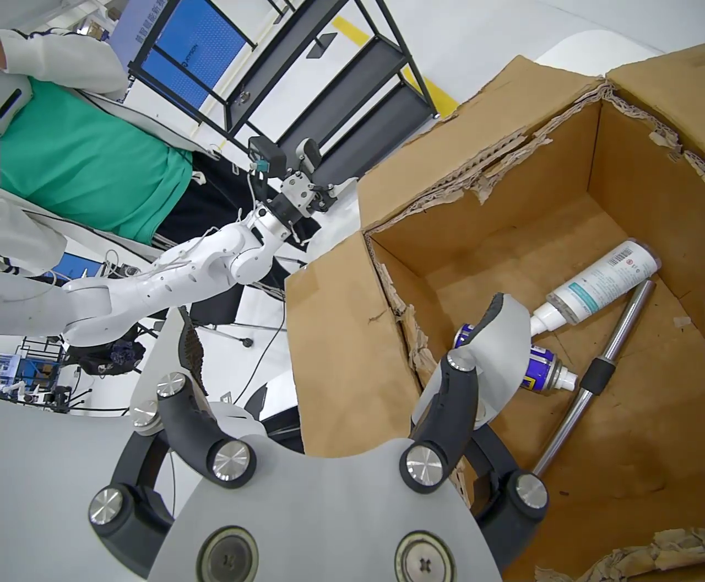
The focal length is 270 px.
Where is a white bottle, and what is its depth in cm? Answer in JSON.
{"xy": [588, 291], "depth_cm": 23.7}
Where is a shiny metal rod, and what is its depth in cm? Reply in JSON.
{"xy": [613, 348], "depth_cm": 23.2}
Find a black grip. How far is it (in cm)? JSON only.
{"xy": [598, 375], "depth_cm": 22.9}
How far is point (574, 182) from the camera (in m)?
0.274
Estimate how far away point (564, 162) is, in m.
0.247
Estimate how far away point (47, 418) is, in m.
0.295
